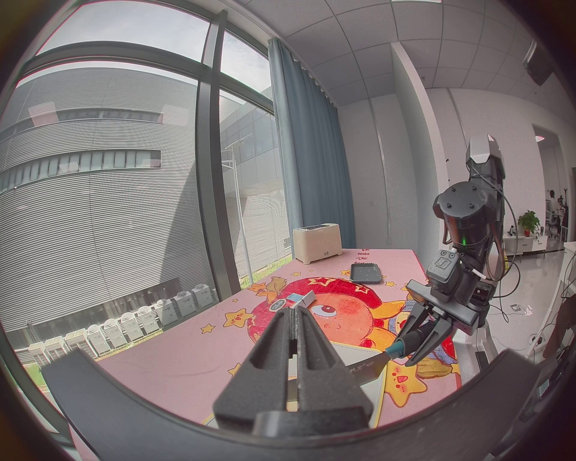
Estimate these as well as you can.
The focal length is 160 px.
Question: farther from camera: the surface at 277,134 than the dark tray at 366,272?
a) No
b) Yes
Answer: b) Yes

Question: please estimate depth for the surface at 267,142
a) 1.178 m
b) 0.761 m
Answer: a) 1.178 m

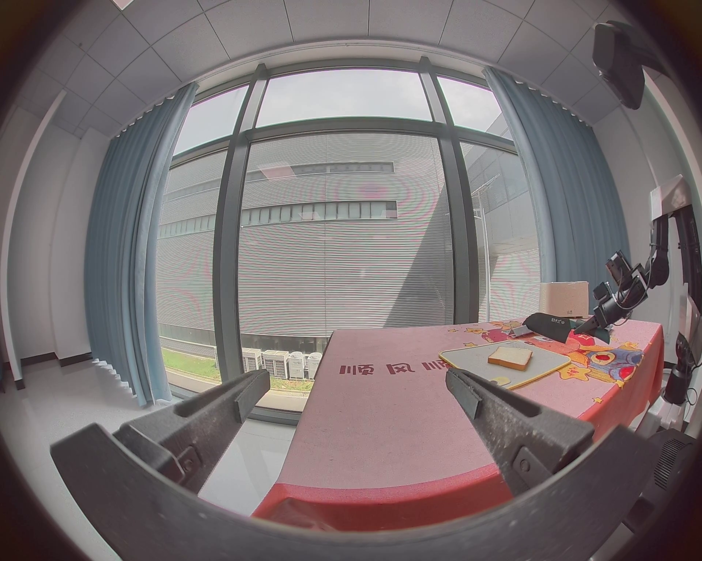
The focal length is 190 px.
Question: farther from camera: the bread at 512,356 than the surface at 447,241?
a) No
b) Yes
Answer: a) No

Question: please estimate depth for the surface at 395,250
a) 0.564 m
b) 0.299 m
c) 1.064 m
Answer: c) 1.064 m

